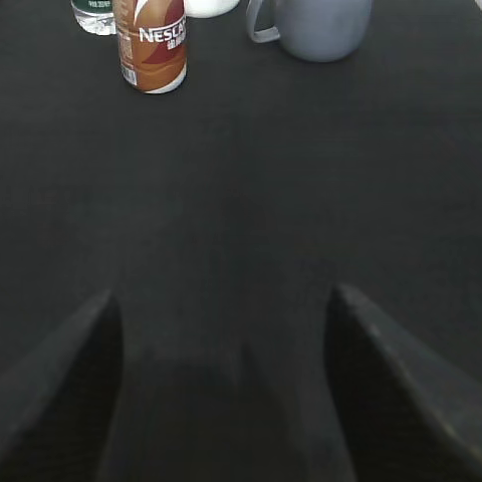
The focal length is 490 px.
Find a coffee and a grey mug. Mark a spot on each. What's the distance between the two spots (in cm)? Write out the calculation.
Coffee: at (154, 45), depth ≈ 34.7 cm
Grey mug: at (316, 24), depth ≈ 39.0 cm
Difference in the image plane ≈ 12.5 cm
Depth difference = 39.0 − 34.7 = 4.3 cm
Total distance = √(difference in the image plane² + depth difference²) = √(12.5² + 4.3²) = 13.2 cm
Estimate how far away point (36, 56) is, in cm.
41.0
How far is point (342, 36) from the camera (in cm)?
39.9
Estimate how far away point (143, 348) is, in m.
0.258
